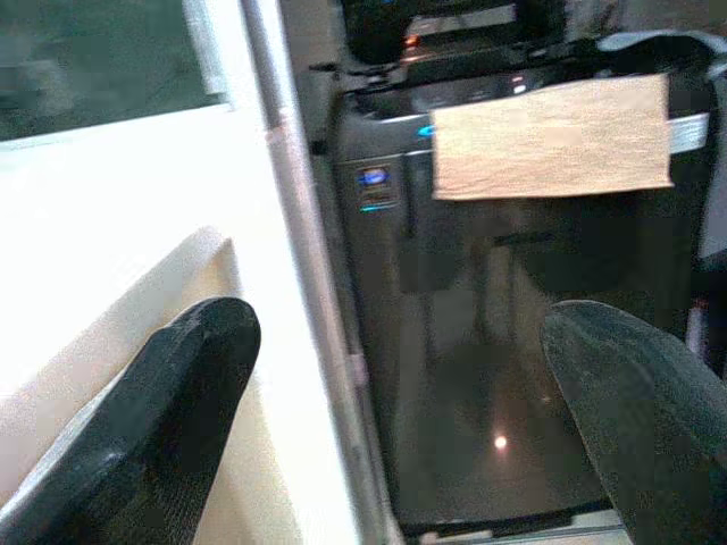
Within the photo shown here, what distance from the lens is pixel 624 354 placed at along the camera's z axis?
72mm

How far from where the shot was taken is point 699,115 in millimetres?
555

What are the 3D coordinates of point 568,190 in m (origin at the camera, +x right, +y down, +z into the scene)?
(0.253, -0.105, 0.564)

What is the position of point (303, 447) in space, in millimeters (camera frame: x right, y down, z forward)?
(-79, 227, 600)

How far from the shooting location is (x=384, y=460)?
2.714ft

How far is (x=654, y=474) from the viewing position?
68mm

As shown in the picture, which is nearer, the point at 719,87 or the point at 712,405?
the point at 712,405

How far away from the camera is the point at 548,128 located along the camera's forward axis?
1.782ft

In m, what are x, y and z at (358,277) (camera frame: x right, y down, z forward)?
(-0.008, 0.004, 0.651)

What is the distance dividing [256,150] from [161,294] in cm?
17.8

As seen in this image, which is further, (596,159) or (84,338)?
(596,159)

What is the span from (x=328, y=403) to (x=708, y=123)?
0.587m

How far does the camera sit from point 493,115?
543mm

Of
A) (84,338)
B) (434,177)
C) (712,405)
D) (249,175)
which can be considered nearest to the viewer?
(712,405)

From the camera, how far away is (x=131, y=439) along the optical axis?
2.30 inches

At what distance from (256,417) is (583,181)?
0.491m

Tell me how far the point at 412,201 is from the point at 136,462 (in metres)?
0.563

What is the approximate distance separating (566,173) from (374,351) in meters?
0.373

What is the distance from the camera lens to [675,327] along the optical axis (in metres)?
0.711

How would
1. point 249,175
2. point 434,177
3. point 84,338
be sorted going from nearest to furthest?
point 84,338
point 249,175
point 434,177

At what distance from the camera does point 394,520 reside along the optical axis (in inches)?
34.86

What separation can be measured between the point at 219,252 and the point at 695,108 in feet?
1.934
